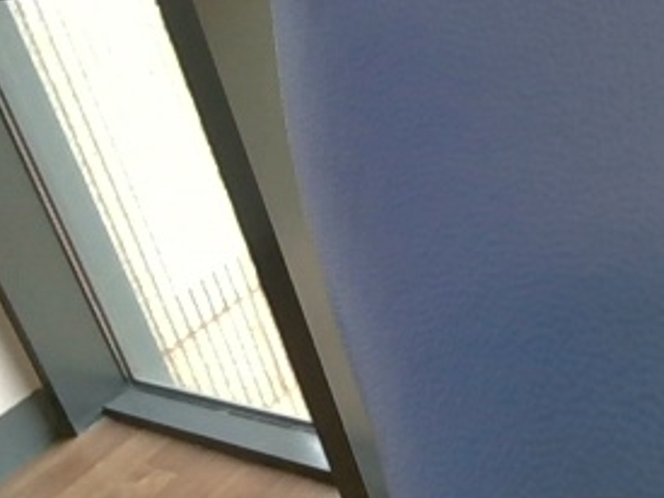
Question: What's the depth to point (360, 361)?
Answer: Roughly 7.8 centimeters.

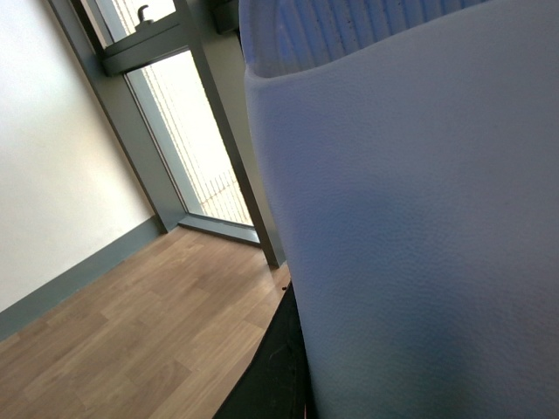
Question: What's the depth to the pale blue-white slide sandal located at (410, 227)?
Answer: Roughly 6.4 centimeters.

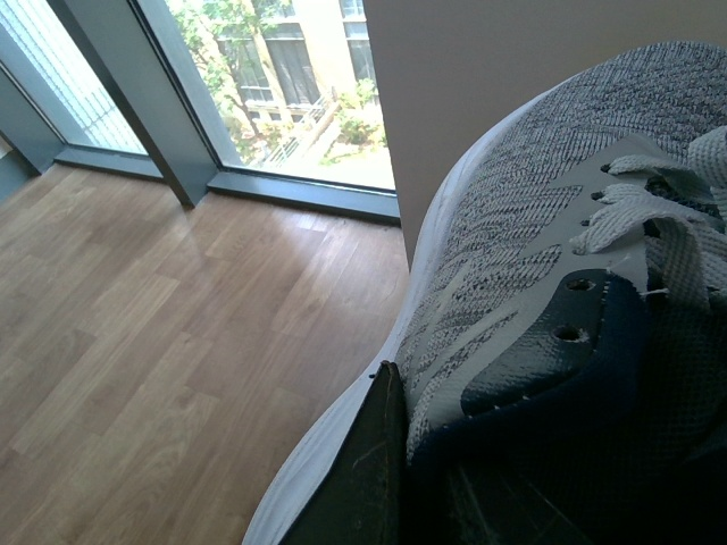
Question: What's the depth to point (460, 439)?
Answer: Roughly 6.9 centimeters.

